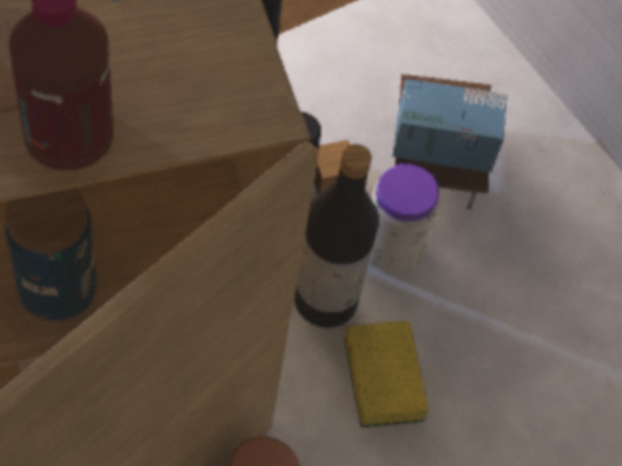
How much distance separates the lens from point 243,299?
1.117 m

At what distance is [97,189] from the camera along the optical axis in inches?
51.25

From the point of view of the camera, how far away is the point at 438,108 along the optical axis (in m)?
1.565

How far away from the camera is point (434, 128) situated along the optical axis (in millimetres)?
1550

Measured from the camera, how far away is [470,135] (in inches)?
61.12

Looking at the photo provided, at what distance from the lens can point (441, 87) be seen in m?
1.581

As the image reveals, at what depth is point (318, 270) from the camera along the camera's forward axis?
4.770 ft

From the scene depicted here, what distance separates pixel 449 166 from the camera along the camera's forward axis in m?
1.610

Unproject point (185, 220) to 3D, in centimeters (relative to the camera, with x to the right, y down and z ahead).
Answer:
(-12.2, -1.2, 129.3)

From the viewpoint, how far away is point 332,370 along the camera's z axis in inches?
60.28
